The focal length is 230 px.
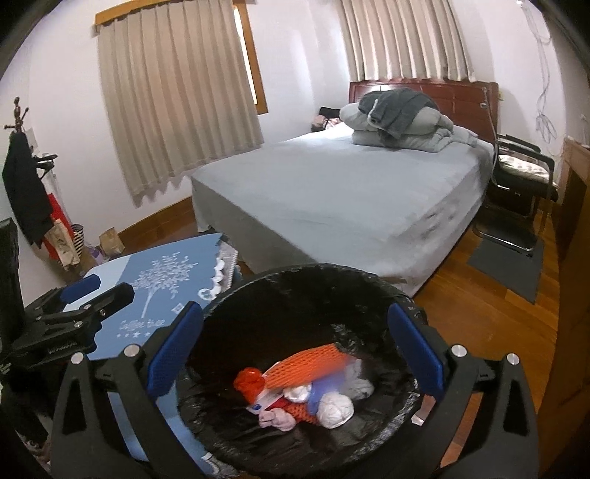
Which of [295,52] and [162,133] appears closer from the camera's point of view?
[162,133]

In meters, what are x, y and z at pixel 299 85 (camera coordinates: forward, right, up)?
(2.424, 0.044, 2.038)

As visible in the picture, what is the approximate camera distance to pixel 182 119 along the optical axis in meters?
1.769

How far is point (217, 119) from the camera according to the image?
1.962 m

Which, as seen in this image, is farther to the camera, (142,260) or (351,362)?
(142,260)

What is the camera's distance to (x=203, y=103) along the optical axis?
181.0 cm

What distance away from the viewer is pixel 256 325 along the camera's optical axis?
37.9 centimetres

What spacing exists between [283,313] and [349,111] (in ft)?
5.040

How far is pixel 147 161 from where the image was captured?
5.648 ft

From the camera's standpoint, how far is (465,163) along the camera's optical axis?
3.041ft

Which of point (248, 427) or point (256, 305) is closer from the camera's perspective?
point (248, 427)

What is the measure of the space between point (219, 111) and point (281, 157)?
1159 mm

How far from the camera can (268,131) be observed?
245.0cm

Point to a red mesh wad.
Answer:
[250, 381]

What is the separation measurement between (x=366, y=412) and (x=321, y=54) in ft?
11.456

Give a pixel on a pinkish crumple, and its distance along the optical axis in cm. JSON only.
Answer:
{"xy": [282, 422], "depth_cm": 29.2}

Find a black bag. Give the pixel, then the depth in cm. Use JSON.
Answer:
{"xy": [295, 284], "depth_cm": 39.1}

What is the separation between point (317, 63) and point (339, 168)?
8.224 feet

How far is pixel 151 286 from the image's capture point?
1.463 ft

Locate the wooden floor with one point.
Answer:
(490, 328)

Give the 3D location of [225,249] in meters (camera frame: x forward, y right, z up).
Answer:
(0.583, -0.188, -0.019)
